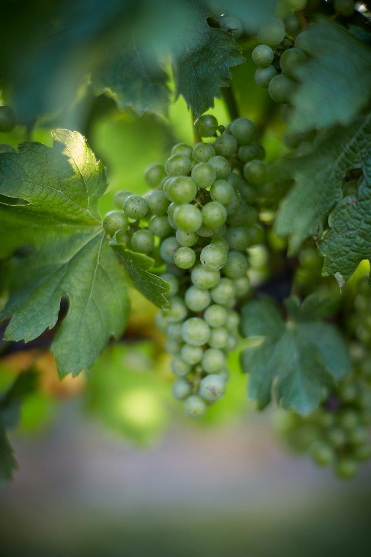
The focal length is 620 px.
<question>Find the depth of point (370, 181).</question>
<answer>Looks like 27.6 cm.</answer>
<question>Let me know the depth of the grape leaf at (291, 356).</question>
<answer>It's roughly 35.5 cm from the lens.</answer>
<question>Which is closer to the camera if you compare point (369, 16) and point (43, 79)?</question>
<answer>Point (43, 79) is in front.</answer>
<question>Depth check: which is nearer the camera, point (312, 321) or the grape bunch at (198, 248)?</question>
<answer>The grape bunch at (198, 248) is closest.</answer>
